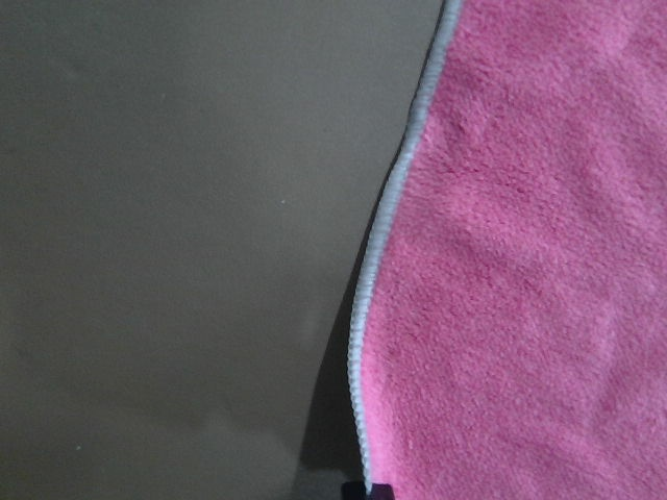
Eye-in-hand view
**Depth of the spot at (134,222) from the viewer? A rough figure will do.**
0.17 meters, roughly.

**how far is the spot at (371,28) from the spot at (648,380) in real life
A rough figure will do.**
Best guess: 0.18 meters.

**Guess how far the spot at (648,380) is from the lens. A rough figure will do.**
Estimated at 0.19 meters.

